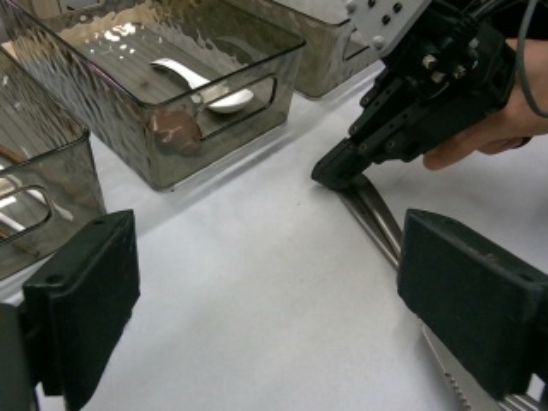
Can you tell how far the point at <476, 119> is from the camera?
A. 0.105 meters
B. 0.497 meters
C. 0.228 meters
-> C. 0.228 meters
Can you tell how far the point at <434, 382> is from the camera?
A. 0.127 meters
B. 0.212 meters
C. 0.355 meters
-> B. 0.212 meters
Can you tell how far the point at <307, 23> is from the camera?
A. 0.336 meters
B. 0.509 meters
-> A. 0.336 meters
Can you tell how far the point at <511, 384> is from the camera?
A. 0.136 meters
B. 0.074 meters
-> B. 0.074 meters
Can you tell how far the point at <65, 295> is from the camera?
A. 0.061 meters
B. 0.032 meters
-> A. 0.061 meters
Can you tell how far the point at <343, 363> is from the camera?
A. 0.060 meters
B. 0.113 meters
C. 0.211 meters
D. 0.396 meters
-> C. 0.211 meters
